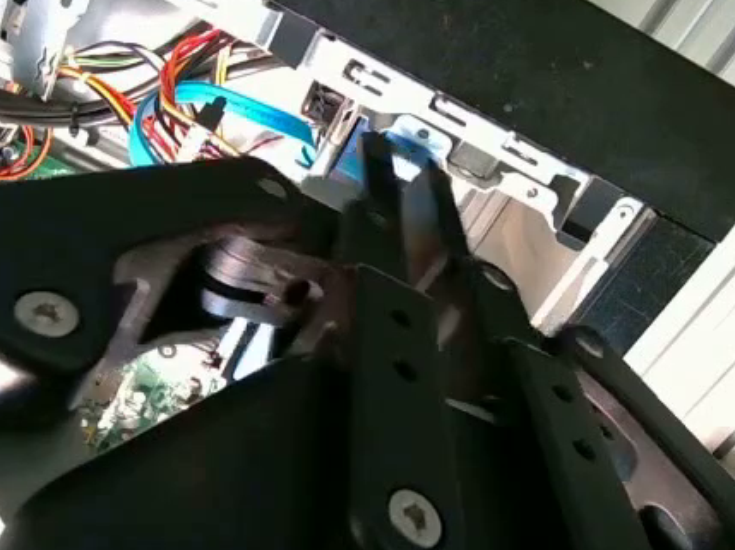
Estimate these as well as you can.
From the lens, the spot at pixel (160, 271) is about 92 millimetres away.
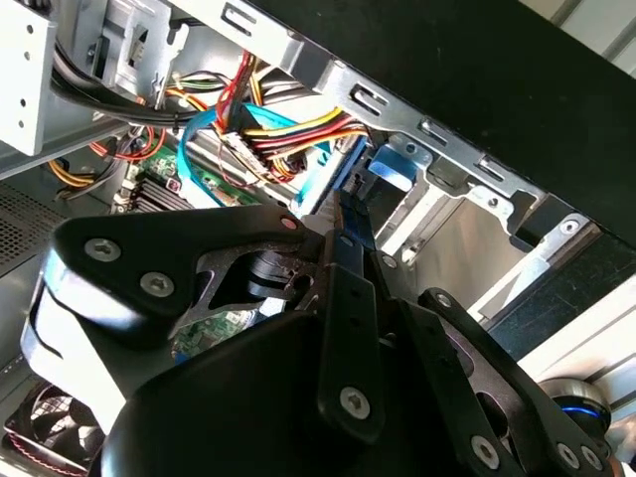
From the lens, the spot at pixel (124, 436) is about 53 millimetres away.
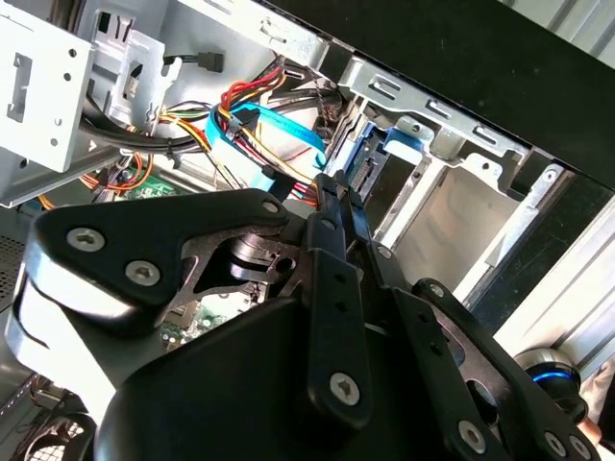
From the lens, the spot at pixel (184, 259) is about 90 millimetres away.
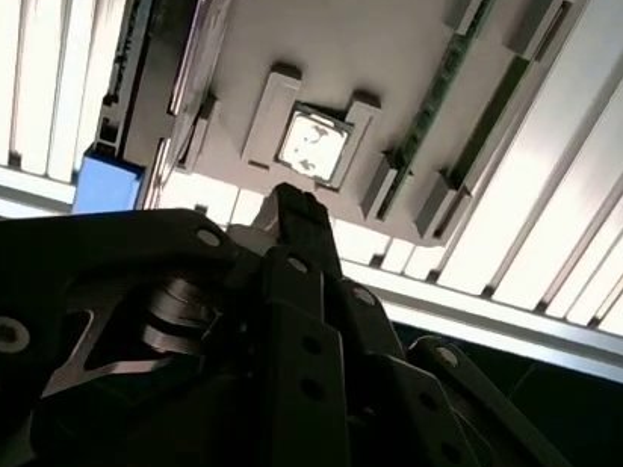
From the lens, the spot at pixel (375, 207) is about 350 millimetres away.
